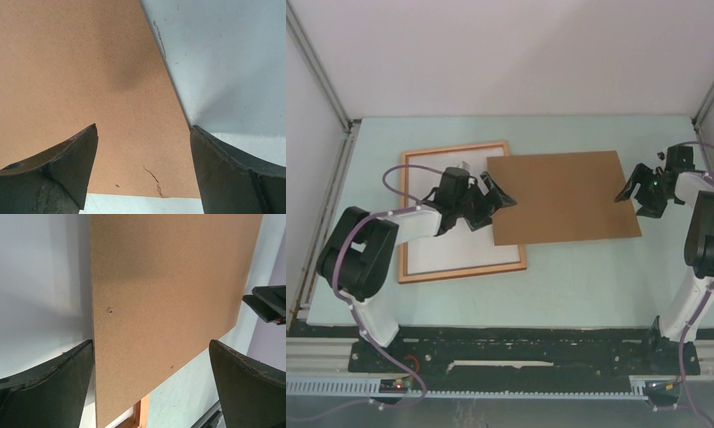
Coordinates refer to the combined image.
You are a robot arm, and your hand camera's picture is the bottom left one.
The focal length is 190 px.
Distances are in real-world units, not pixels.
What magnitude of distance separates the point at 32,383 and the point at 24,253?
0.084 meters

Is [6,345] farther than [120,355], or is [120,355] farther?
[120,355]

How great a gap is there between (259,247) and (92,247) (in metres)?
0.453

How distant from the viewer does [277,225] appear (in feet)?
1.590

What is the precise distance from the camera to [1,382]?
0.077 m

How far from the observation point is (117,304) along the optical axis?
16.1cm

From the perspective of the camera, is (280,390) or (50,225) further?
(50,225)

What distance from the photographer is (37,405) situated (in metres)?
0.073

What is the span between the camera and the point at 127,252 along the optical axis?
0.506 ft

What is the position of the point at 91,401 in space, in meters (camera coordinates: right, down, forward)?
(-0.050, 0.079, 0.190)

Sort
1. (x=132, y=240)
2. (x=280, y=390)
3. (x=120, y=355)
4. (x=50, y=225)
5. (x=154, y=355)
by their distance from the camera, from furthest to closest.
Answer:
(x=154, y=355), (x=120, y=355), (x=132, y=240), (x=50, y=225), (x=280, y=390)

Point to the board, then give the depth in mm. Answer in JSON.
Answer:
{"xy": [167, 289], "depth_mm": 210}

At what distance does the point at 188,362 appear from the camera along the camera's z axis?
331 millimetres

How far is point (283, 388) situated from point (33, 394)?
0.085 m

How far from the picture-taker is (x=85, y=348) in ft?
0.410

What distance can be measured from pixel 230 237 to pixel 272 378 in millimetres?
296

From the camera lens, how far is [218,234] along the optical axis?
266mm

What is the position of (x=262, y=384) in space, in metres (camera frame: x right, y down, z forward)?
(0.046, 0.025, 0.070)
